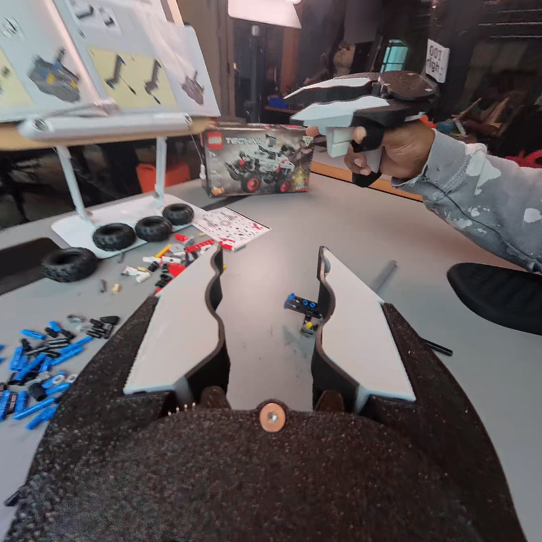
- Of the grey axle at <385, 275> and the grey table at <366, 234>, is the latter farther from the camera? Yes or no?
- Yes
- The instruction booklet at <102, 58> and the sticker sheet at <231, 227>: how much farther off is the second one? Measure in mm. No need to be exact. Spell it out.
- One hundred fifty millimetres
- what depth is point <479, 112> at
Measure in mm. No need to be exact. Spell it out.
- Three thousand one hundred twelve millimetres
